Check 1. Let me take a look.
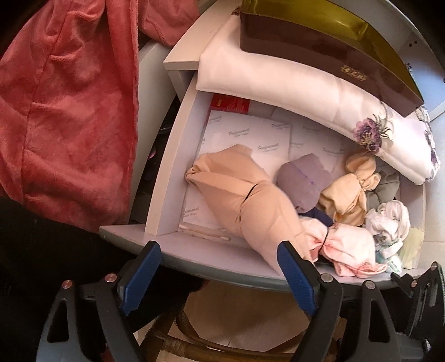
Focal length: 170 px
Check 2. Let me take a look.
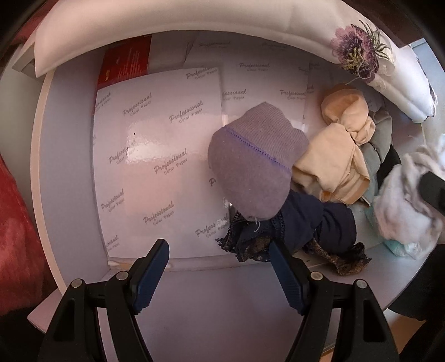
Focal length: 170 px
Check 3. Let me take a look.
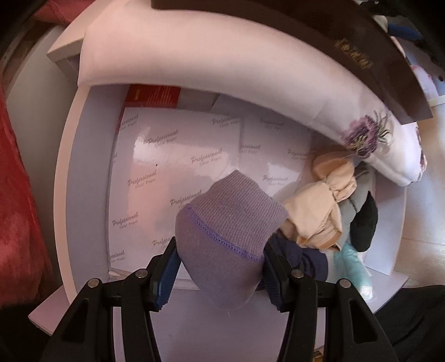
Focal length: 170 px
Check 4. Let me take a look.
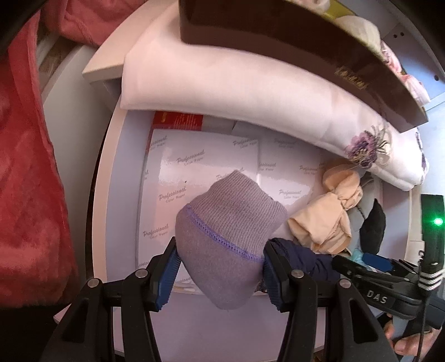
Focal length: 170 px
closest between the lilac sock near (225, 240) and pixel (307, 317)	pixel (307, 317)
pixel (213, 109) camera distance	11.6 cm
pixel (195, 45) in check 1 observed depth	17.5 cm
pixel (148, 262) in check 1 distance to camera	8.8 cm
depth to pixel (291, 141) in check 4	24.0 cm
